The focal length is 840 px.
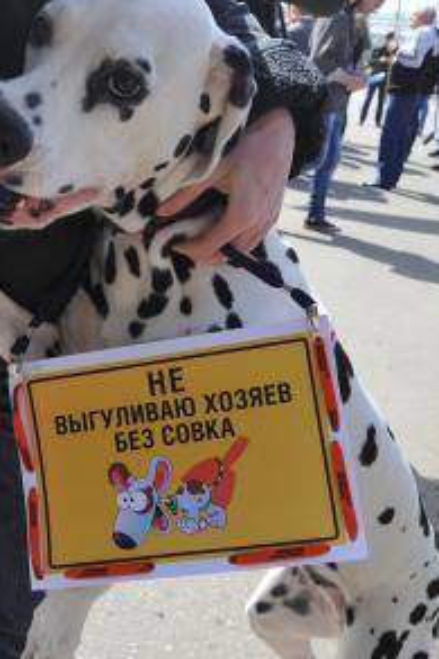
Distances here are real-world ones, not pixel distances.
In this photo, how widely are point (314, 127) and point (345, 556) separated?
843 millimetres

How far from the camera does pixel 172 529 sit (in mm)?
1431

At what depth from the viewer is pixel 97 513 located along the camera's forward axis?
1453mm

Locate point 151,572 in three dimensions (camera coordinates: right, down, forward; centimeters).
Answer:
(-12, 42, 144)

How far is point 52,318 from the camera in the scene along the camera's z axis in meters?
1.62

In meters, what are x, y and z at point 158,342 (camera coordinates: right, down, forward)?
(-0.10, 0.02, 1.42)

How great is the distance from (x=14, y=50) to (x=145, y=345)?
535 mm

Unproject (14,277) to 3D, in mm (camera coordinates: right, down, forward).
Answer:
(-383, -96, 1554)

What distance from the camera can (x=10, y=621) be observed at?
188cm

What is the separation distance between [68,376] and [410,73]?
9.13 meters

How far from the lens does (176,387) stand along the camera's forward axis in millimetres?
1431

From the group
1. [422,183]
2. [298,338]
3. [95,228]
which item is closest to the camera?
[298,338]

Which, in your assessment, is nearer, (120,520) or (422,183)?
(120,520)

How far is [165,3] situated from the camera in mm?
1425

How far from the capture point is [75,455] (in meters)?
1.46

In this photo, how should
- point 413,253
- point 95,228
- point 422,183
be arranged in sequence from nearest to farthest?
point 95,228, point 413,253, point 422,183

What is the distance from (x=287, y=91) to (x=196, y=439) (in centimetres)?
68

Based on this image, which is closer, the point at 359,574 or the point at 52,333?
the point at 52,333

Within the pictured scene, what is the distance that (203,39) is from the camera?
147 centimetres

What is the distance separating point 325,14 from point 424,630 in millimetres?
3944

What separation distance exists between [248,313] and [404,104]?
886cm

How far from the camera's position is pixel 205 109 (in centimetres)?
150

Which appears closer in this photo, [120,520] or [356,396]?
[120,520]
